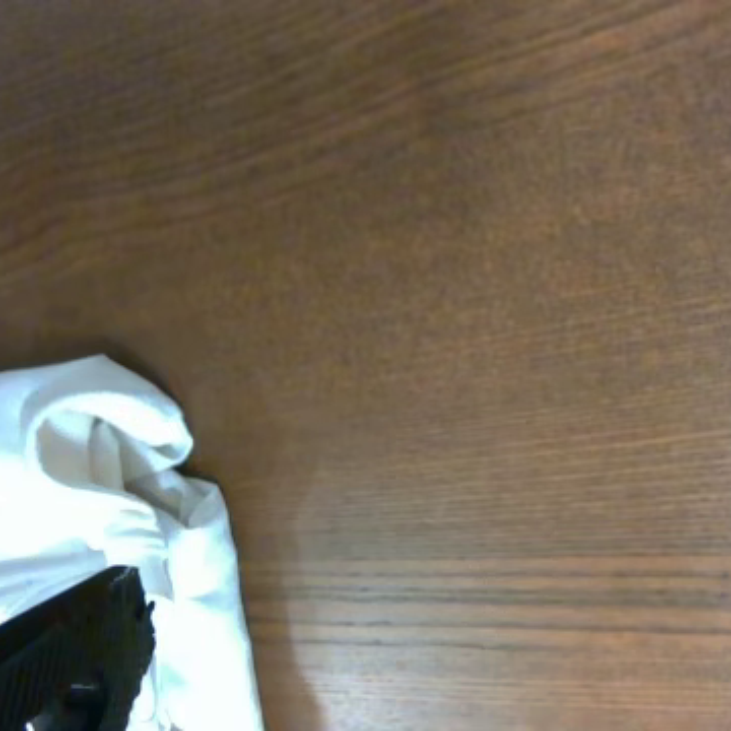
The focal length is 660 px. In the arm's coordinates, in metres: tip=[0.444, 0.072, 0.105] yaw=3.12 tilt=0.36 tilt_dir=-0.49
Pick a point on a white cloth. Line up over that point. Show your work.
White cloth: at (3, 486)
Where the gripper would land: (578, 386)
Gap right in the picture ≈ -0.212 m
Gap up in the picture ≈ -0.054 m
Picture right, in the arm's axes = (cos(yaw), sin(yaw)) = (cos(3.12), sin(3.12)) = (-1.000, 0.022)
Picture up, in the arm's axes = (-sin(yaw), cos(yaw)) = (-0.022, -1.000)
Move = gap right × picture right + gap up × picture up = -0.212 × (-1.000, 0.022) + (-0.054) × (-0.022, -1.000) = (0.213, 0.049) m
New position = tip + move = (0.444, 0.072) + (0.213, 0.049) = (0.657, 0.121) m
Distance to move = √(0.213² + 0.049²) = 0.219 m
Lined up before the move (within 0.02 m)? 0.219 ≥ 0.02, so no
